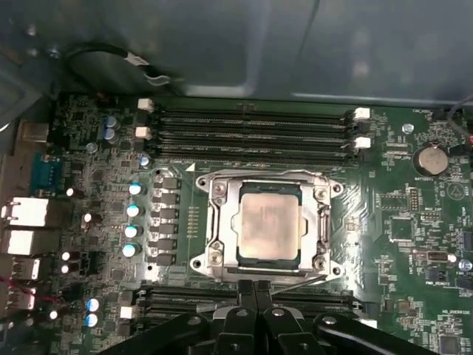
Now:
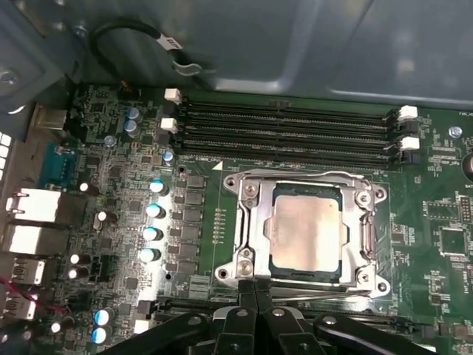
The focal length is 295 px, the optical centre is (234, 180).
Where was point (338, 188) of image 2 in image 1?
[299, 185]
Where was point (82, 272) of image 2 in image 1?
[73, 267]
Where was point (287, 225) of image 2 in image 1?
[252, 219]
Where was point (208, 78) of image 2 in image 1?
[179, 85]
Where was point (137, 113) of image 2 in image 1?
[114, 121]
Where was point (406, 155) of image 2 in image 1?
[359, 154]
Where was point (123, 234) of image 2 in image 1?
[108, 232]
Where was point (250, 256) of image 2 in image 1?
[220, 248]
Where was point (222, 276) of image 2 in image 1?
[197, 266]
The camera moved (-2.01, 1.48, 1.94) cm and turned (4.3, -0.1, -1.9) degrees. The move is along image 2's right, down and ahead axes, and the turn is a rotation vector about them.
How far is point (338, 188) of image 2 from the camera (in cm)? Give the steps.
Match in image 1: (299, 185)
Lens distortion: small
With the camera's turn undone = (299, 185) rotated by (-4.3, 0.1, 1.9) degrees = (299, 209)
Disparity in x = 299 − 338 = -39 px
Pixels from centre = 299 − 234 = 65 px
Depth = (focal length × move right − pixels from centre × move ahead) / disparity = (295 × (-2.01) − 65 × 1.94) / (-39) = (-592.95 − 126.1) / (-39) = -719.05 / (-39) = 18.4 cm
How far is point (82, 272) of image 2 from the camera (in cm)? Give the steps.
Match in image 1: (73, 267)
Lens distortion: small
With the camera's turn undone = (73, 267) rotated by (-4.3, 0.1, 1.9) degrees = (66, 286)
Disparity in x = 66 − 82 = -16 px
Pixels from centre = 66 − 234 = -168 px
Depth = (focal length × move right − pixels from centre × move ahead) / disparity = (295 × (-2.01) − (-168) × 1.94) / (-16) = (-592.95 − (-325.92)) / (-16) = -267.03 / (-16) = 16.7 cm
